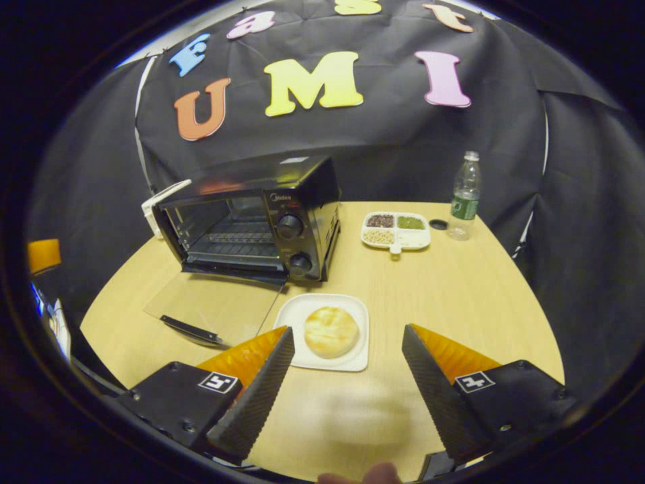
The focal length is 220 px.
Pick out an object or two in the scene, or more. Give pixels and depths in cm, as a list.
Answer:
- green label (463, 209): 37.1 cm
- dark cap (437, 224): 48.3 cm

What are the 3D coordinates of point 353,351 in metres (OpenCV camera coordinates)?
(0.038, 0.168, 0.252)

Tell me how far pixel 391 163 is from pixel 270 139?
45.4cm

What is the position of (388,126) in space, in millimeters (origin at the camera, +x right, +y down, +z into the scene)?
(207, -443, 602)

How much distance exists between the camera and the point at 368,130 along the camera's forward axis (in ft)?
2.052

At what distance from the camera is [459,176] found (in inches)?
13.89

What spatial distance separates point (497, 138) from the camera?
47.8 centimetres

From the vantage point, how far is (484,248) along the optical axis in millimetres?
369

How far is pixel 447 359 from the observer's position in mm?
83

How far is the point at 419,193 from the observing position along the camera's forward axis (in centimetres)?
70.7

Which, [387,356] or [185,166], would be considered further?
[185,166]

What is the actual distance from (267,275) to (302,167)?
232 mm

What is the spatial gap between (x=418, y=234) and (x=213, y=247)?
47.9cm

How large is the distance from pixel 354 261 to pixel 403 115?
576 millimetres

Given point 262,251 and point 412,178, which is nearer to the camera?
point 262,251

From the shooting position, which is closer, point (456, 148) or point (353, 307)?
point (353, 307)

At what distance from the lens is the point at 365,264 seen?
16.17 inches

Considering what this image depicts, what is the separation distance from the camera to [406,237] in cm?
44.3
